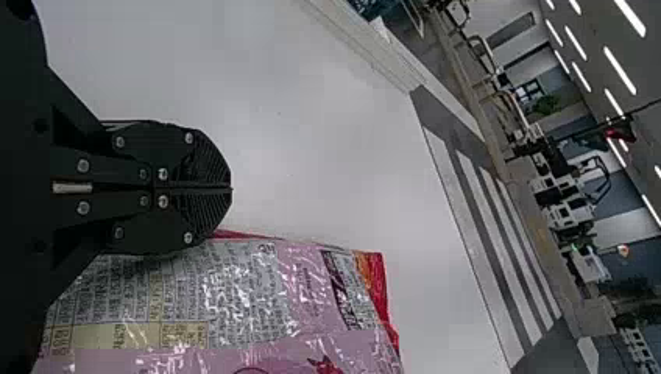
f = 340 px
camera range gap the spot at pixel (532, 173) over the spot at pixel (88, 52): 19.5 ft.
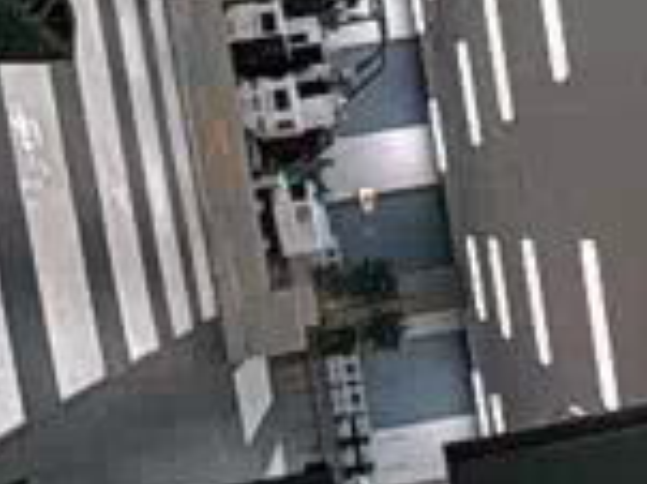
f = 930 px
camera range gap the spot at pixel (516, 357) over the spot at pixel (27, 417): 24.3 ft.
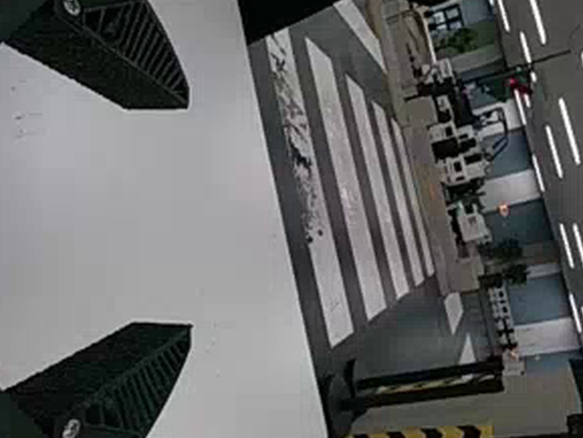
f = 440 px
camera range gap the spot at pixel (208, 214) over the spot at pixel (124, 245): 0.4 ft.
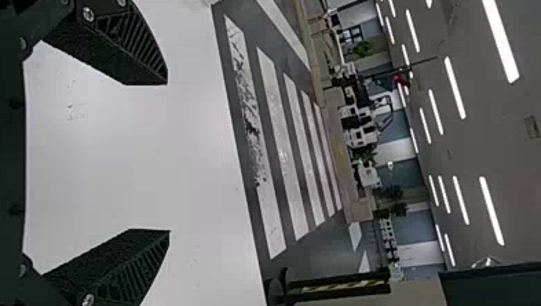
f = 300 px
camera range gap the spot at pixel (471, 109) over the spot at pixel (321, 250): 4.0 ft.
